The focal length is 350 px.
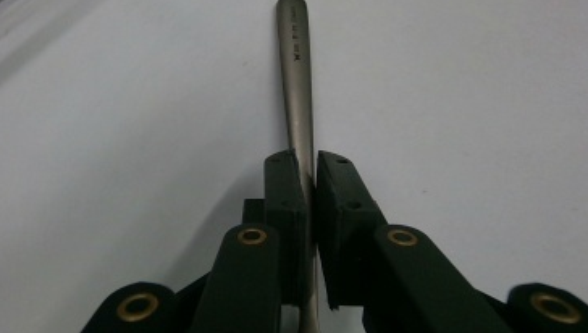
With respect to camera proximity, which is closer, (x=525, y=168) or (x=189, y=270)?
(x=189, y=270)

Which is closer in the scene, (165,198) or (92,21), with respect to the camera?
(165,198)

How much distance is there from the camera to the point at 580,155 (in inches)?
5.33

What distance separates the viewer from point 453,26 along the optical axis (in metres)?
0.15

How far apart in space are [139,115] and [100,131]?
0.01 metres

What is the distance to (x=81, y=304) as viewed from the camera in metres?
0.10

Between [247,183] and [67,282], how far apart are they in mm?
61

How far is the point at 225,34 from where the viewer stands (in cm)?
13.9

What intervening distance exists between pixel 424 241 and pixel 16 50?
15.5 cm

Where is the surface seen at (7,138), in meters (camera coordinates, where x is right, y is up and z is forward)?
(-0.098, 0.010, 0.114)

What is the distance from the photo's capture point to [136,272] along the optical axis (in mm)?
103

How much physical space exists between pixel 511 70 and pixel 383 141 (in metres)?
0.07

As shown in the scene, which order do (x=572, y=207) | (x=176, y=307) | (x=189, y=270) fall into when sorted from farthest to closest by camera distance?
1. (x=572, y=207)
2. (x=189, y=270)
3. (x=176, y=307)

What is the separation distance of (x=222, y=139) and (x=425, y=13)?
0.347 feet

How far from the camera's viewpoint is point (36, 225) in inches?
4.13

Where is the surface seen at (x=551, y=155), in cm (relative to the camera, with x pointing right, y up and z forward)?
(9.5, 0.4, 13.4)

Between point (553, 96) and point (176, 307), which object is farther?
point (553, 96)

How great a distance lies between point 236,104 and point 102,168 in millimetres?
51

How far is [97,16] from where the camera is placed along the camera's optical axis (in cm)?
13.6

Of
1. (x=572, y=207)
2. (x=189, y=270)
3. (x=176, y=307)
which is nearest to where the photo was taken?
(x=176, y=307)

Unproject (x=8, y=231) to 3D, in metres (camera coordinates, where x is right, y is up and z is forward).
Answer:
(-0.088, -0.020, 0.103)

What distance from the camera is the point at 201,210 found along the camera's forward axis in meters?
0.11

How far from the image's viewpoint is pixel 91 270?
0.335 ft
